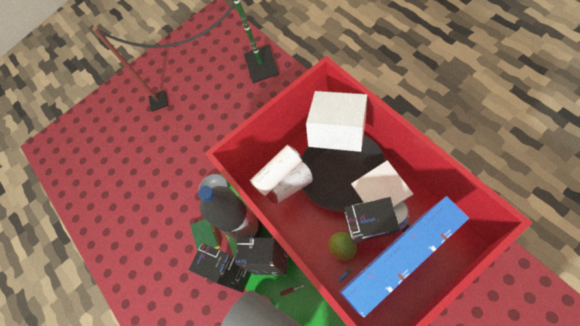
Need to know if the tile @ <382, 185> is further from the camera than the spot at <128, 139>. Format: JSON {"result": false}
Distance from the bottle @ <228, 213> to the box @ <371, 220>, in centimetres? Format: JSON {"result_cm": 31}
Camera-to-can @ <276, 170> range, in centimetres? Format: JSON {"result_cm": 92}
